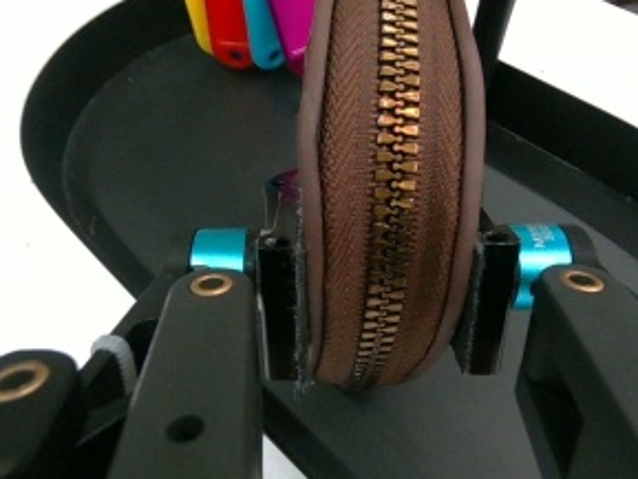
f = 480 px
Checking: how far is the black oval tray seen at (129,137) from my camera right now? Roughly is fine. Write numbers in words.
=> eight inches
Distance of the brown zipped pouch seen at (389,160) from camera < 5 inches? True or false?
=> true
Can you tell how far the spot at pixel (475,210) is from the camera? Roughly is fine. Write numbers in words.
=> three inches
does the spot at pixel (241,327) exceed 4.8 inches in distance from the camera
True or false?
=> false
